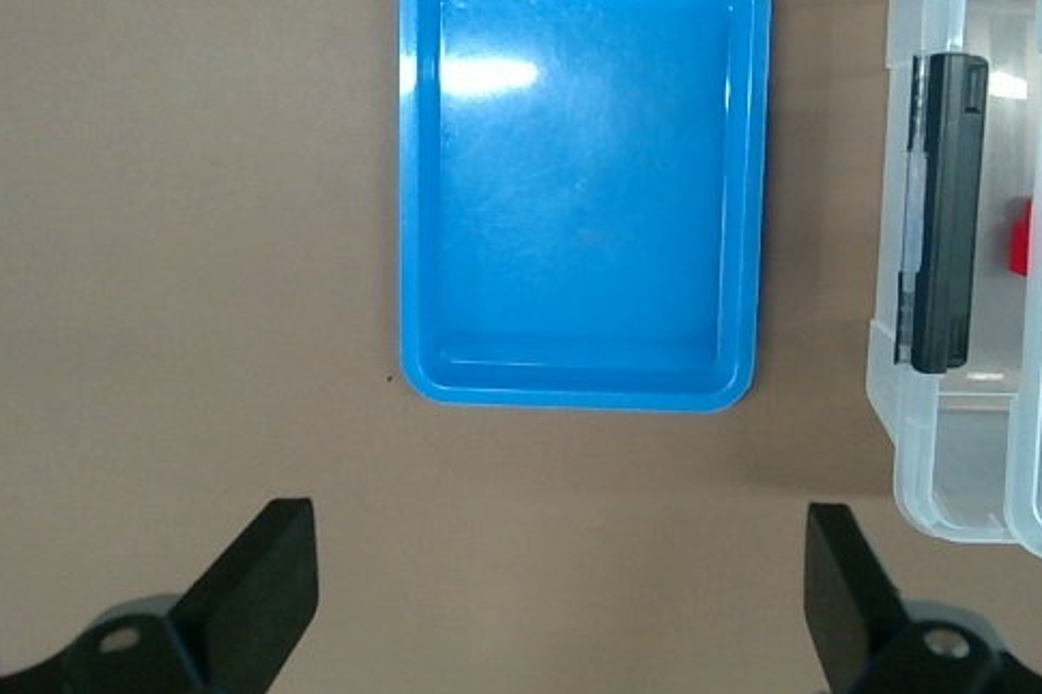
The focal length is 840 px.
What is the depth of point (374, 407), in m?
0.659
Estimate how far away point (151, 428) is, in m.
0.664
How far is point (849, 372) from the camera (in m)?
0.650
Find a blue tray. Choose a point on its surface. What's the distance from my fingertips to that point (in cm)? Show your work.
Where the fingertips would meet: pixel (560, 551), depth ~ 16.4 cm
Blue tray: pixel (585, 89), depth ~ 62.4 cm
Ahead = object depth - fingertip depth = 62.4 - 16.4 = 46.0 cm
Right of the fingertips ~ -1.0 cm
Down from the fingertips ~ -17.3 cm
Distance = sqrt(ahead**2 + right**2 + down**2) = sqrt(46.0**2 + (-1.0)**2 + (-17.3)**2) = 49.2 cm
